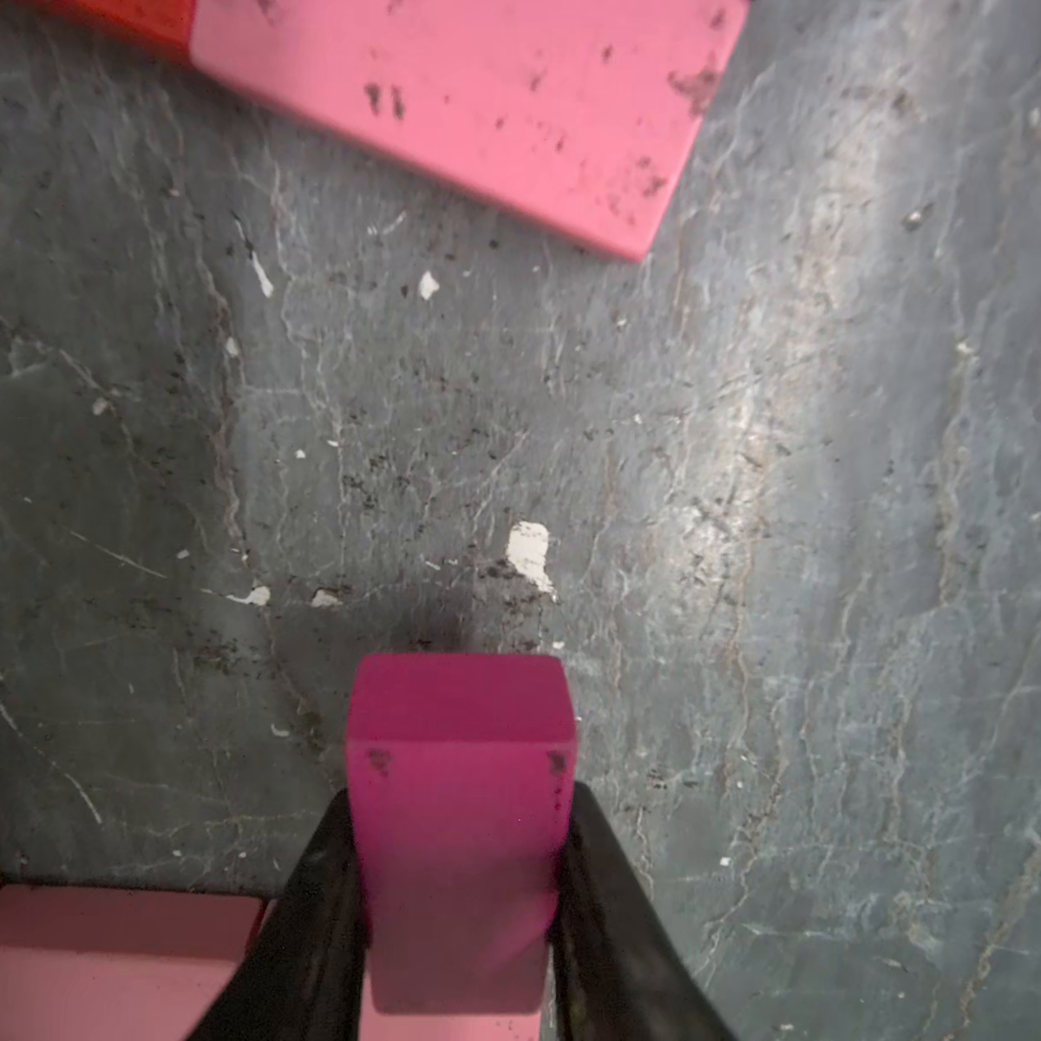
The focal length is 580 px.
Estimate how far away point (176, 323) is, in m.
0.093
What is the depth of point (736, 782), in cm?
11.6
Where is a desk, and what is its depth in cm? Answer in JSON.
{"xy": [802, 540], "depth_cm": 10.0}
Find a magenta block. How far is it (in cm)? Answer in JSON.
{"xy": [463, 809], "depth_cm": 7.2}
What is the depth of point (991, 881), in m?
0.121
